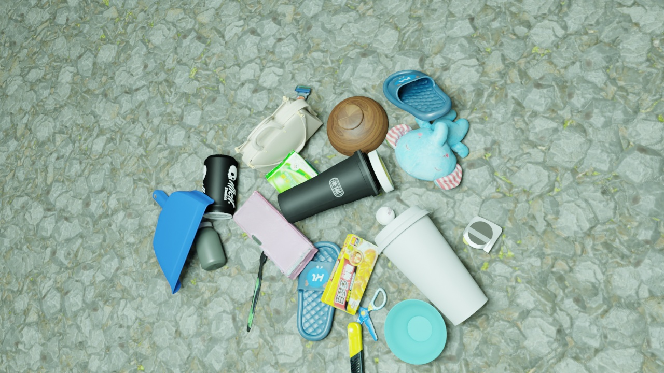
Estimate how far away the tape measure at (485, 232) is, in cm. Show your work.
Opposite edges: (467, 225), (496, 241)
Physical size ≈ 6.7 cm
Apparent size = √((496 - 467)² + (241 - 225)²) = 33 px
Focal length ≈ 480 px
Depth = focal length · physical size / apparent size = 480 · 6.7 / 33 = 97.5 cm
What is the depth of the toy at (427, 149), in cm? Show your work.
Opposite edges: (386, 135), (465, 135)
Physical size ≈ 16.6 cm
Apparent size = 465 - 386 = 79 px
Depth = focal length · physical size / apparent size = 480 · 16.6 / 79 = 100.9 cm
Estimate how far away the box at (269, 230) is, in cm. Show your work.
Opposite edges: (241, 205), (305, 266)
Physical size ≈ 19.9 cm
Apparent size = √((305 - 241)² + (266 - 205)²) = 88 px
Depth = focal length · physical size / apparent size = 480 · 19.9 / 88 = 108.5 cm
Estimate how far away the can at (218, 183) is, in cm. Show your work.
Opposite edges: (221, 154), (218, 219)
Physical size ≈ 15.8 cm
Apparent size = √((221 - 218)² + (219 - 154)²) = 65 px
Depth = focal length · physical size / apparent size = 480 · 15.8 / 65 = 116.7 cm
